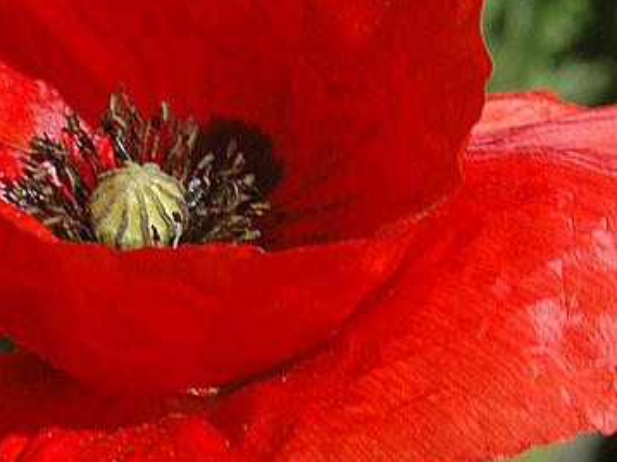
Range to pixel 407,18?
Pixel 407,18 sits about 23.6 cm away.
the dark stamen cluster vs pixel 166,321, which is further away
The dark stamen cluster, it's more distant.
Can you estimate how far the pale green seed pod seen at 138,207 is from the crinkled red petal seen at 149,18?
Straight line: 1.6 cm.
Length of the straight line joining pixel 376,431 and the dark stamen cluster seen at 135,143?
They're about 6.0 cm apart.
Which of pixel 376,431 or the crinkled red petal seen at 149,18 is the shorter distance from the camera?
Pixel 376,431.
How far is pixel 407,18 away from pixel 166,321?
Around 3.3 cm, point to point.
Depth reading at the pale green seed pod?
25.7 cm or so.
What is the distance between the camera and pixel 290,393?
Around 22.4 cm.
